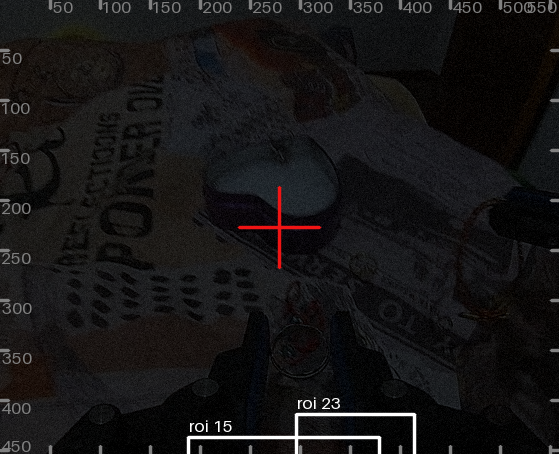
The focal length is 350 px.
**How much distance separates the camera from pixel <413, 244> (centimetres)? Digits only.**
22.9

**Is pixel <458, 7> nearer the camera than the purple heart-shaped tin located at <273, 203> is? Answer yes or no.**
no

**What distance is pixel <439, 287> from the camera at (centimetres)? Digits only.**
20.5

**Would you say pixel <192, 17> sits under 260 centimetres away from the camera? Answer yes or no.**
yes

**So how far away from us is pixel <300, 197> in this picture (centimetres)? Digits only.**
23.1

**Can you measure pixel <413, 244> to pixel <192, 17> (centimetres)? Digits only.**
136.9

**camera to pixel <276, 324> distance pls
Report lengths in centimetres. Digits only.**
18.8

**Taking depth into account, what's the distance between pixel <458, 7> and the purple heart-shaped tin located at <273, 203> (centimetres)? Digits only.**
214.2

